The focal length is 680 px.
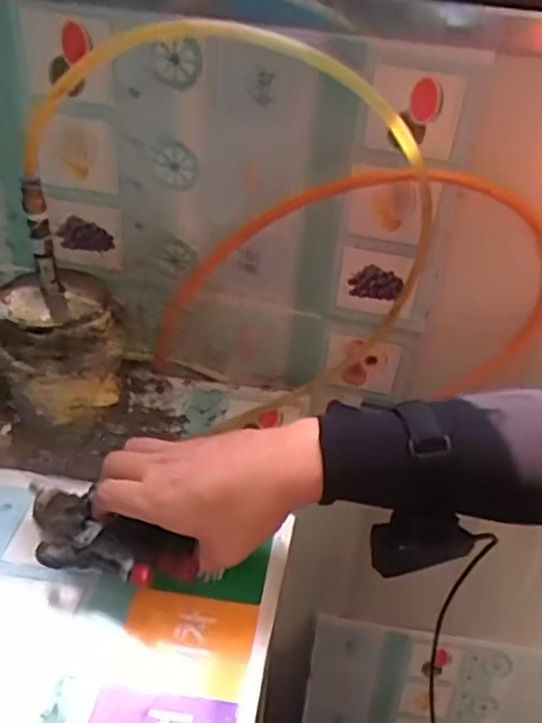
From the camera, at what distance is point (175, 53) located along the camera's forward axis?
0.52m

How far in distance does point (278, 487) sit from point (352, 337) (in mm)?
232

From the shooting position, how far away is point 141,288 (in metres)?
0.64

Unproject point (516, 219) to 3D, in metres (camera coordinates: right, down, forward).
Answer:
(0.186, -0.107, 0.515)

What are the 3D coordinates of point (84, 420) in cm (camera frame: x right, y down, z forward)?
(-15.4, 4.9, 57.0)

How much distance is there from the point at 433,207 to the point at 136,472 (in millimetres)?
288

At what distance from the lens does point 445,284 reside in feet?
1.84

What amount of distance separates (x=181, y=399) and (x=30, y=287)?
16.5cm

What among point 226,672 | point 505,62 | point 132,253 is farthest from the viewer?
point 132,253

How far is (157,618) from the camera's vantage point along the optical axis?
455 millimetres

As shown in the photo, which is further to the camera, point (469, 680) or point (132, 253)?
point (469, 680)

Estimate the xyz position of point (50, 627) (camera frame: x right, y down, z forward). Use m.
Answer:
(-0.147, 0.177, 0.452)

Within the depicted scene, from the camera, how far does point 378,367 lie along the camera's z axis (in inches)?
24.94

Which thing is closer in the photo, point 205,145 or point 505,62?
point 505,62

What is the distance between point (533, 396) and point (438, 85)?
9.12 inches

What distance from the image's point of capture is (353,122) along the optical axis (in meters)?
0.51

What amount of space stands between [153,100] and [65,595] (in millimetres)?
376

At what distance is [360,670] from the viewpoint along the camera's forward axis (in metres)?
0.89

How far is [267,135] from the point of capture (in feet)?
1.76

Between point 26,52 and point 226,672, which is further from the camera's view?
point 26,52

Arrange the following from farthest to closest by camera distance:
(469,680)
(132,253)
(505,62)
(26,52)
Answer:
(469,680) → (132,253) → (26,52) → (505,62)

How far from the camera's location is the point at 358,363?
2.084 ft

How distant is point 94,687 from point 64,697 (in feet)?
0.06
